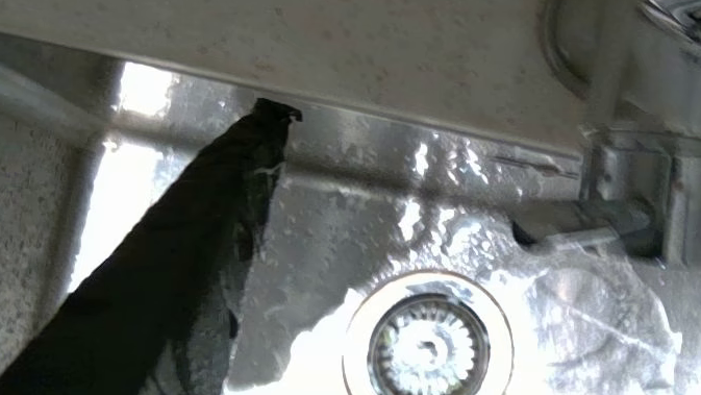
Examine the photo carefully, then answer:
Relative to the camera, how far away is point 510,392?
0.45 m

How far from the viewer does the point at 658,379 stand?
17.68 inches

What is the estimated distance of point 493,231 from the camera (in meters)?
0.45

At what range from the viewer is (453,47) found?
25.1 centimetres

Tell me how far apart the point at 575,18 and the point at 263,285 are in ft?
0.94

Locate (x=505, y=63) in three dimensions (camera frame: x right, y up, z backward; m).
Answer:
(0.059, 0.051, -0.251)

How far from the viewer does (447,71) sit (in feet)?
0.83

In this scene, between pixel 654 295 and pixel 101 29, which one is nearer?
pixel 101 29

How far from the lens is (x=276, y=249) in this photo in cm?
45.4

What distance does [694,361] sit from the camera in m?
0.45

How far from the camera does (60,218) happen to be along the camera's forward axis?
0.44 meters

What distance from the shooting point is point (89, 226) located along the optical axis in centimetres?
45.4

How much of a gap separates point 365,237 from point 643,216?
0.29 meters

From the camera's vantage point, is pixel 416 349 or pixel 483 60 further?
pixel 416 349

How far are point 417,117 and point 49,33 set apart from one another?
13.5 cm

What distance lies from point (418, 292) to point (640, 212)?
11.59 inches

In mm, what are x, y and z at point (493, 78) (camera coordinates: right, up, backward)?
(54, 45, -251)

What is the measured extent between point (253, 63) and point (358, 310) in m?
0.24

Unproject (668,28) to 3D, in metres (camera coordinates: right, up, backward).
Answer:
(0.084, 0.045, -0.169)

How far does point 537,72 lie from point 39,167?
0.29m

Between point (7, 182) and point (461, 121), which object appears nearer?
point (461, 121)
